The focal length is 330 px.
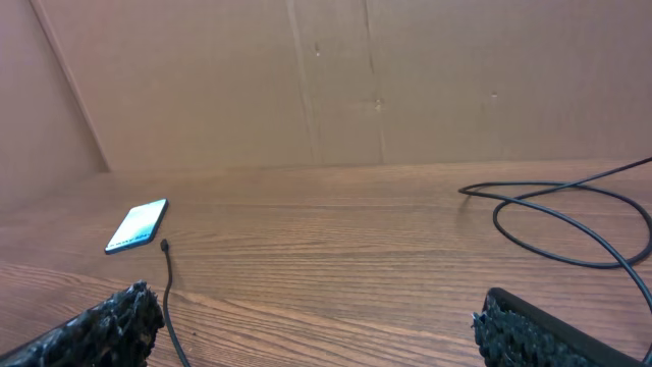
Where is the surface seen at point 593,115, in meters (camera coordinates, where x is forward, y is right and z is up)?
(0.489, 0.404, 0.099)

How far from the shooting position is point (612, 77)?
1.518 feet

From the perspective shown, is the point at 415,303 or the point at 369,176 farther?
the point at 369,176

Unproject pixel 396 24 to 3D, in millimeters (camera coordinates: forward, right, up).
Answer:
(539, 121, 257)

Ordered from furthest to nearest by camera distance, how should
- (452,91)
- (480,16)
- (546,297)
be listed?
(452,91) > (480,16) > (546,297)

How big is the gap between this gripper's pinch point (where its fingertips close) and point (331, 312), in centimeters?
26.0

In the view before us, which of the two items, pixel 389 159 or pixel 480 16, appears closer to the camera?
pixel 480 16

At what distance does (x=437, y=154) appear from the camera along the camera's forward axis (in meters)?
0.60

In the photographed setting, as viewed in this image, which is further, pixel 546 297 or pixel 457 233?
pixel 457 233

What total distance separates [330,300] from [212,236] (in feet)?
0.83

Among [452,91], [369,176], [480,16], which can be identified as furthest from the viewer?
[369,176]

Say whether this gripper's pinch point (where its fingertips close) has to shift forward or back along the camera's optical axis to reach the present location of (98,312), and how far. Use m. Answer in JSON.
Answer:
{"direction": "back", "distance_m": 0.023}

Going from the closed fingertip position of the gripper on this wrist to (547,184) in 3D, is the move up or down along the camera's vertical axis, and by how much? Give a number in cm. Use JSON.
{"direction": "up", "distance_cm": 3.2}

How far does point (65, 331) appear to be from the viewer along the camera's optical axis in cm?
6.4

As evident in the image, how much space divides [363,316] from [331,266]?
8.7 cm

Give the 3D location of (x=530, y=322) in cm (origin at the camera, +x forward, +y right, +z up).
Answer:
(7.3, 4.7, -3.2)

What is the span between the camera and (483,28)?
49.6 cm

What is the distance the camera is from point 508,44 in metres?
0.49

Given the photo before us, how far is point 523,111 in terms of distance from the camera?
20.53 inches

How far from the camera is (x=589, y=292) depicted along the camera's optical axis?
298 mm

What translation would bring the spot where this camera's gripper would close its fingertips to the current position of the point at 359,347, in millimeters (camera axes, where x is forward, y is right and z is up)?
(199, 33, -112)

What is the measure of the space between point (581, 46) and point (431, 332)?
454 millimetres

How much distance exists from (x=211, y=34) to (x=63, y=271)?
504 mm

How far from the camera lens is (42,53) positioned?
88.7cm

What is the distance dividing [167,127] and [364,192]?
55.9 cm

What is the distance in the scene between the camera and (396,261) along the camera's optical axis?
0.39 metres

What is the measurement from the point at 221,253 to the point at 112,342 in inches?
16.29
